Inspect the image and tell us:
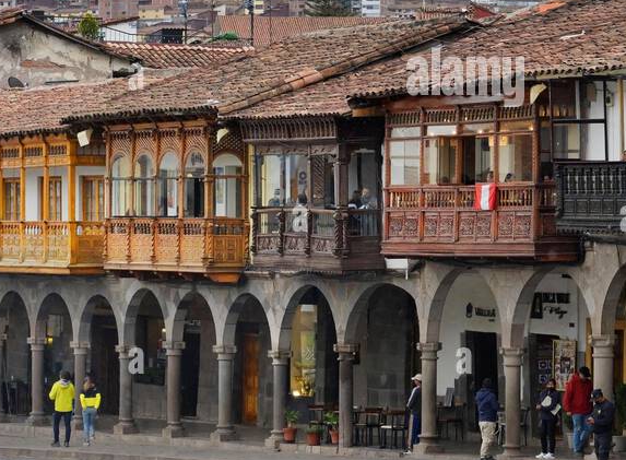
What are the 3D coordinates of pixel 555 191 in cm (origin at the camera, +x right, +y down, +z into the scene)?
(384, -60, 3775)

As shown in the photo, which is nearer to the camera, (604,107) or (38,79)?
(604,107)

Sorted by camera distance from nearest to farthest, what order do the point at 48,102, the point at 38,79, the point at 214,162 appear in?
the point at 214,162 → the point at 48,102 → the point at 38,79

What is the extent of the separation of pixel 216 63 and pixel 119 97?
4537 mm

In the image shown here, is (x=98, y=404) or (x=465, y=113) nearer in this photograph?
(x=465, y=113)

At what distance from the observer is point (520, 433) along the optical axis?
3957 cm

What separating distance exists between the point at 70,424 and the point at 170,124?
6.17 meters

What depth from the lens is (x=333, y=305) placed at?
43.3 meters

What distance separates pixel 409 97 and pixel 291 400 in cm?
1060

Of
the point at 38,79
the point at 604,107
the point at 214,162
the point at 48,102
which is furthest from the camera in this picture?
the point at 38,79

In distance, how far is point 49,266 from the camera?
2014 inches

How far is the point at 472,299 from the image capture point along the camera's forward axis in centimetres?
4346

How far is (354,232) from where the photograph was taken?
42140 mm

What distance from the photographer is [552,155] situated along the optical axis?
3819 cm

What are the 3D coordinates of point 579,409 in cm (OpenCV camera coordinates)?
(420, 283, 3765)

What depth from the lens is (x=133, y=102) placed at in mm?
48700

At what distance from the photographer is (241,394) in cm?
5183

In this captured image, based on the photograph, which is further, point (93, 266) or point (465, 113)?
point (93, 266)

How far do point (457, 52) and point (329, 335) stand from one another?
8445mm

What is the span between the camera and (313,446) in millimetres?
43730

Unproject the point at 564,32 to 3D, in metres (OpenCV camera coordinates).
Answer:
(4.35, -3.42, 41.20)

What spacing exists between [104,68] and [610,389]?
3247cm

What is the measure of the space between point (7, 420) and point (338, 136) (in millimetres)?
16171
